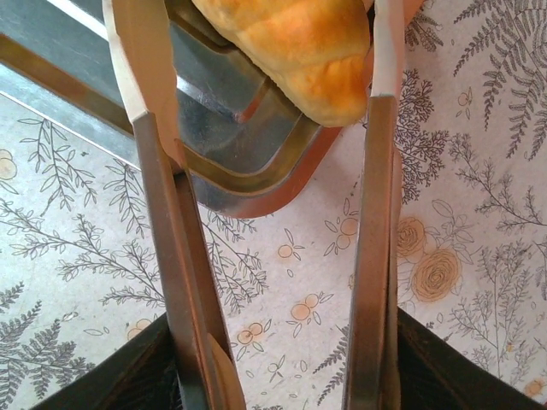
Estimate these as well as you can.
Which one, up or down in the camera frame, makes the tool point straight at the golden croissant?
a: up b: down
a: up
I need to line up with the golden croissant. How far sideways? A rough figure will do.
right 1 cm
The golden croissant: how far in front of the fingers, along the direction the hand points?
a: 21 cm b: 36 cm c: 12 cm d: 7 cm
d: 7 cm
